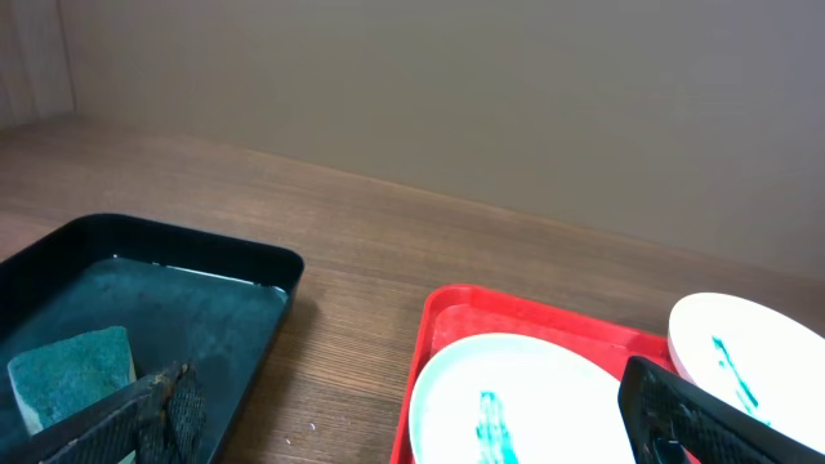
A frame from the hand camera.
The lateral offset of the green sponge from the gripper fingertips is 186 millimeters left.
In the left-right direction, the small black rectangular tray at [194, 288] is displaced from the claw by 180 millimeters left.
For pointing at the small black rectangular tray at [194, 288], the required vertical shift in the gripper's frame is down.
